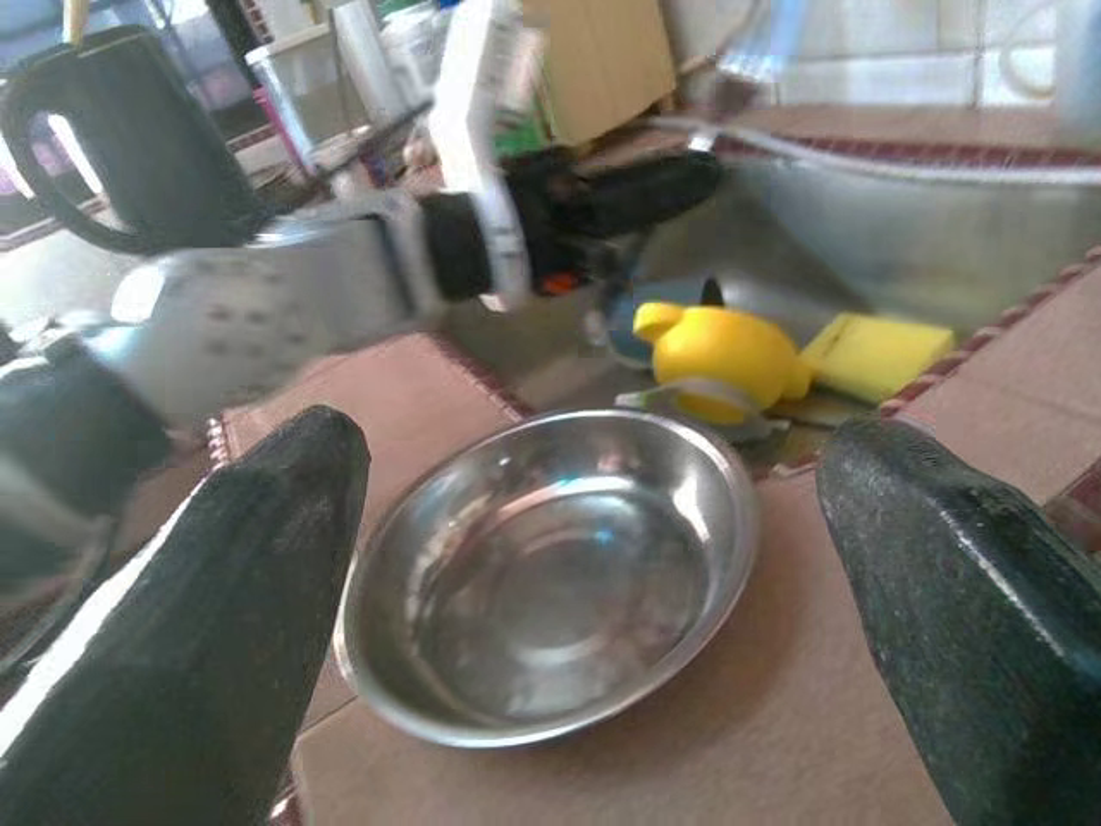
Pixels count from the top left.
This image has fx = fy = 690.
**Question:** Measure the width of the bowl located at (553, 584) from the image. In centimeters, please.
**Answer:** Roughly 14.5 centimeters.

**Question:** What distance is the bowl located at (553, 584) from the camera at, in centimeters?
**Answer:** It's 25.3 centimeters away.

